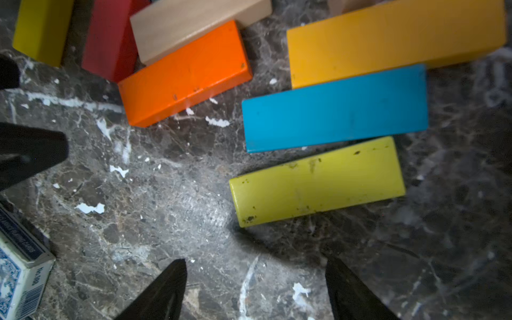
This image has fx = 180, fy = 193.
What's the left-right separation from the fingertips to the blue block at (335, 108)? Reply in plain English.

With respect to the gripper tips, the lateral displacement of the blue block at (335, 108) is 43 mm right.

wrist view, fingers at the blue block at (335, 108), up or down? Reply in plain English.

To point right at the blue block at (335, 108), the image-frame shift for the gripper is up.

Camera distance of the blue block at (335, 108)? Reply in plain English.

The estimated depth of the blue block at (335, 108) from the camera is 96 mm.

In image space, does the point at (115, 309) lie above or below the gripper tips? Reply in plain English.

In the 2D image, the point at (115, 309) is below the gripper tips.

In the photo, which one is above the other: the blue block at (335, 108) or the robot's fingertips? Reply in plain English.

In the photo, the blue block at (335, 108) is above the robot's fingertips.

